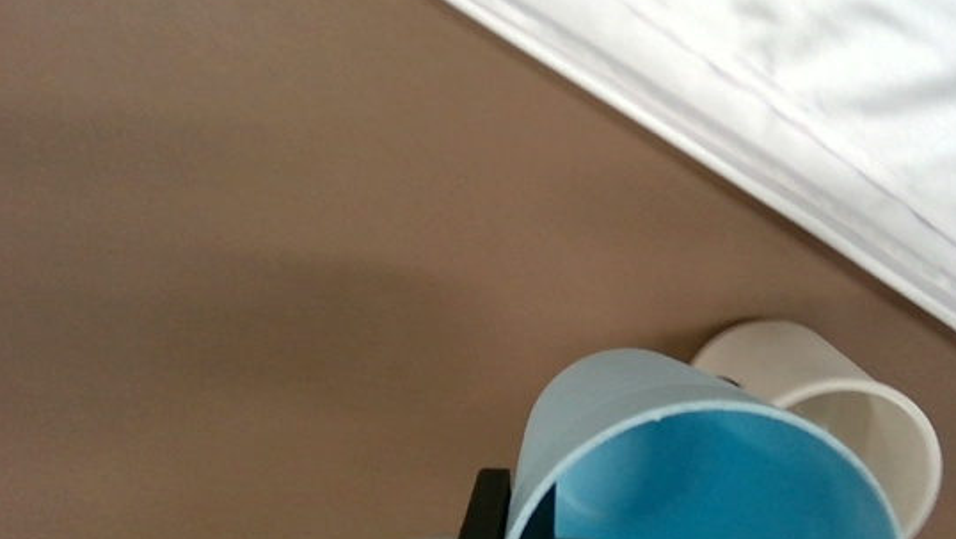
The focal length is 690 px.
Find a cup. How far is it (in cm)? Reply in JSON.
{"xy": [779, 360], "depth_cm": 29.5}
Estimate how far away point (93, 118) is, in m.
0.303
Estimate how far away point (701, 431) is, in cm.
20.7
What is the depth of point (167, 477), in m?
0.352
